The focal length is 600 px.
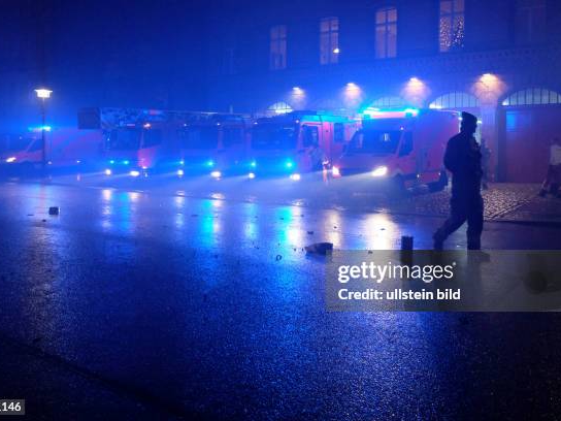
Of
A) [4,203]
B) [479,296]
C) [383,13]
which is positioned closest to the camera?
[479,296]

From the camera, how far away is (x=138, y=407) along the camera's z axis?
4.09 metres

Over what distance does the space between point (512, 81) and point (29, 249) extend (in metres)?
23.0

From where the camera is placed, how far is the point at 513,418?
3.89 metres

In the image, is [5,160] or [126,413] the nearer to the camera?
[126,413]

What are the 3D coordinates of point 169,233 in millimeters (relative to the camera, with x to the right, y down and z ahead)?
(-2179, 456, 11828)

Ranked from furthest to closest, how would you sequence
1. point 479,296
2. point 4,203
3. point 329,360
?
point 4,203
point 479,296
point 329,360

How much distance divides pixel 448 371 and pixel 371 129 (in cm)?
1618

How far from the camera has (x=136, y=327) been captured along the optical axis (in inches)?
231

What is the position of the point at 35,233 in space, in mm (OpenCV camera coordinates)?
(-4822, 457, 11802)

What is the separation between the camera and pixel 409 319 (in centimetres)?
613

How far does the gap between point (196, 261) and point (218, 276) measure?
1065mm

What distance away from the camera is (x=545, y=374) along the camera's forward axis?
4.62 m

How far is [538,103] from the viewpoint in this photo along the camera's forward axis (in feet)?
85.7

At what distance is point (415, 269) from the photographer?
8.31 meters

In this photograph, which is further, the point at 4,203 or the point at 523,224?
the point at 4,203

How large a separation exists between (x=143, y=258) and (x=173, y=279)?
1592mm

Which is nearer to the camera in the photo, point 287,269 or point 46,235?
point 287,269

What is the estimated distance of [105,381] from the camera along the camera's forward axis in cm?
453

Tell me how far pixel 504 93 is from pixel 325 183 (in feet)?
33.2

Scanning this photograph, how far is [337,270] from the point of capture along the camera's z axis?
8.46 meters

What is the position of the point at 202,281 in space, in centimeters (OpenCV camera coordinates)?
(-101, 92, 784)

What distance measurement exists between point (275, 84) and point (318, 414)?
31883mm
